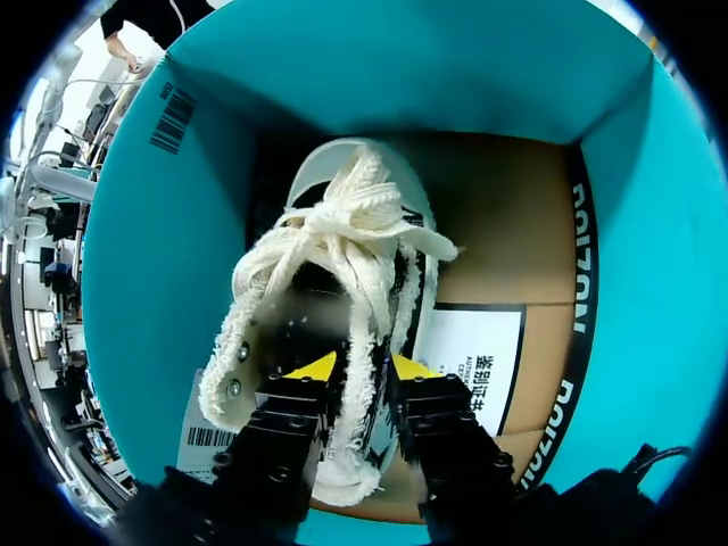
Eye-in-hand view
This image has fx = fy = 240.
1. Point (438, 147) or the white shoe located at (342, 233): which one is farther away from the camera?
I'd go with point (438, 147).
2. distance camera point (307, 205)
I'd estimate 12.5 cm.
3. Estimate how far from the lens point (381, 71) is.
Close to 10.5 cm.
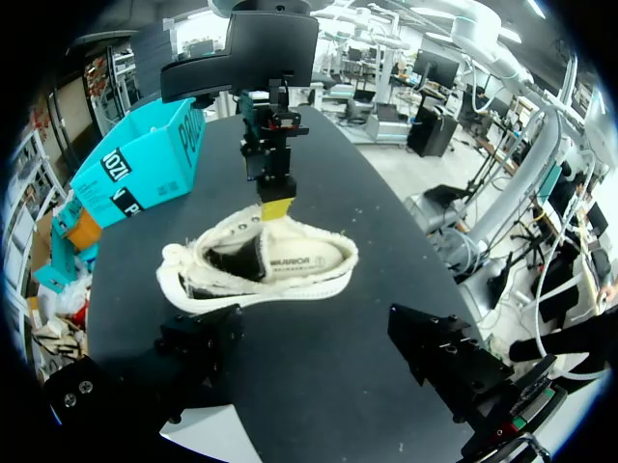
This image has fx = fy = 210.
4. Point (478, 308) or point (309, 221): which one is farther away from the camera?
I'd go with point (478, 308).
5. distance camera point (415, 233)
I'd estimate 33.5 cm.
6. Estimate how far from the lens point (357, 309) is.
Close to 25.5 cm.
